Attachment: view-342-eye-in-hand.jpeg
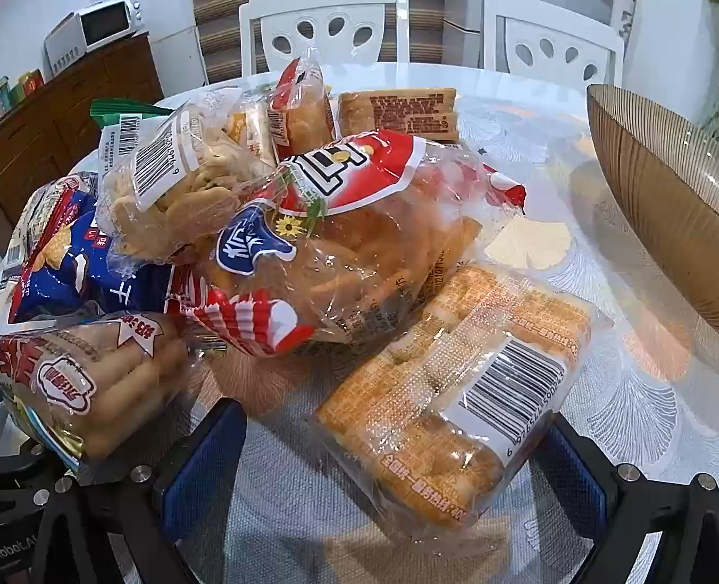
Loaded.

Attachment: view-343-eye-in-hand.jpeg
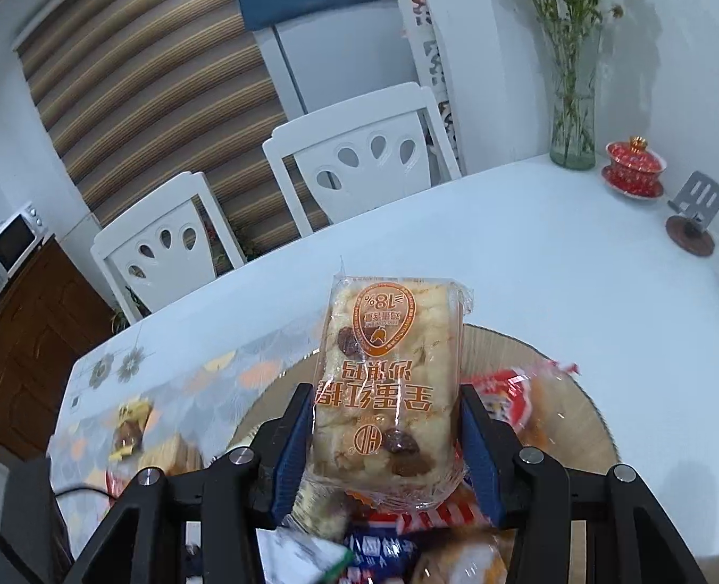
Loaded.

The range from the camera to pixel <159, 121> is 1.238 m.
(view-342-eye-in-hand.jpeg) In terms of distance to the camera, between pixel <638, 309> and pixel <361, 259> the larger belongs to pixel <638, 309>.
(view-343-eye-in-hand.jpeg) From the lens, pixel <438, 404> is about 0.098 m away.
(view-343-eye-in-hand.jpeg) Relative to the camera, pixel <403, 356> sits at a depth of 0.106 m.
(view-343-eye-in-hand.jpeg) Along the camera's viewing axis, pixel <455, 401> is 0.100 m out.
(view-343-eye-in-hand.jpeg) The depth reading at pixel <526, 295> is 0.329 m.
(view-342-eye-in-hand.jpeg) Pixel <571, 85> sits 0.506 m from the camera.
